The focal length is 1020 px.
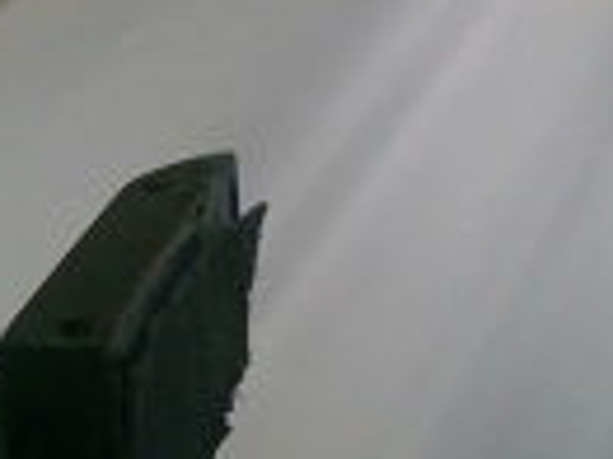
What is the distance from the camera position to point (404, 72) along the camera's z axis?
0.776ft

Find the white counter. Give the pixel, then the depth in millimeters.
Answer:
(432, 306), 206 millimeters

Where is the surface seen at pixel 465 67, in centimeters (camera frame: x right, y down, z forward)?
(3.8, -3.8, 23.6)

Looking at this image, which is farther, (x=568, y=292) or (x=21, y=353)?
(x=568, y=292)

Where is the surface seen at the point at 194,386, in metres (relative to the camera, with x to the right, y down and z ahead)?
(-0.009, 0.013, 0.087)

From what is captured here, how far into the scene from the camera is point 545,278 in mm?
206

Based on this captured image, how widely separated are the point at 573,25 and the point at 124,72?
108 millimetres

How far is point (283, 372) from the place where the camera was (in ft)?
0.666

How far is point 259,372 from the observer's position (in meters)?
0.204

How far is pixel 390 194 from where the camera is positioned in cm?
22.0

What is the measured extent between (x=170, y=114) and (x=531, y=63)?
0.277 ft

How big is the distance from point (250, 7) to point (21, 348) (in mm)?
190

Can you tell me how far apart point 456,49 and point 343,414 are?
93 mm

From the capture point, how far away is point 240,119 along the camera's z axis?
235 millimetres

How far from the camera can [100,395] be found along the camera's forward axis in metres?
0.072

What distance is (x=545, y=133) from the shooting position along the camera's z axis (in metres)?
0.223

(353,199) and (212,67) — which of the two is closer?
(353,199)
